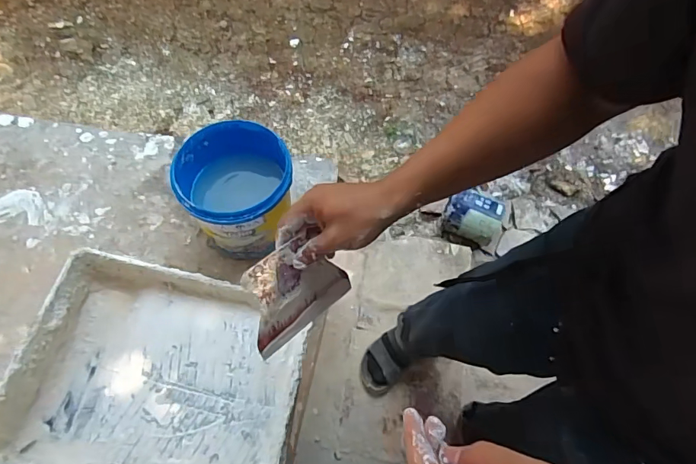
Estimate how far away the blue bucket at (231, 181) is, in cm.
66.2
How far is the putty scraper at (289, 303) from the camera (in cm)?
43.0
